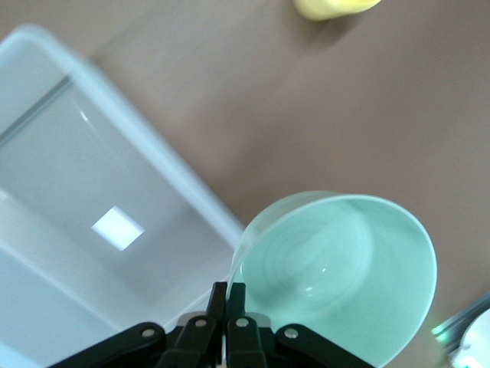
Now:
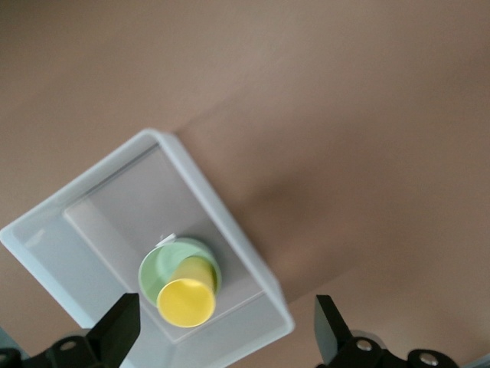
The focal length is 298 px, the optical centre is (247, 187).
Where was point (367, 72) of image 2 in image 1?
out of view
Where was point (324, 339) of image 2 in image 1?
on the gripper
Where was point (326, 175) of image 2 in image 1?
[303, 110]
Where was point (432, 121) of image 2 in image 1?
[426, 25]
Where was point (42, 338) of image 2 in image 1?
out of view
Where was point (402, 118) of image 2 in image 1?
[390, 24]
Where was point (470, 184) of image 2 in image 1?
[471, 103]
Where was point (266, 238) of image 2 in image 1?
[236, 202]
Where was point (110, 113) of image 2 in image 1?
out of view
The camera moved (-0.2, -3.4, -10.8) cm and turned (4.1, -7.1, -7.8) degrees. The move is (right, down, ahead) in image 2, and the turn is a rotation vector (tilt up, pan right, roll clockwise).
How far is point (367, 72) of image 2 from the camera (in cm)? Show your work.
Match in image 1: out of view, so can't triangulate
Depth: about 40.5 cm
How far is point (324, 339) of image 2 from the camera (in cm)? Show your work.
Match in image 1: it moves with the camera, so can't triangulate
Depth: about 13.0 cm
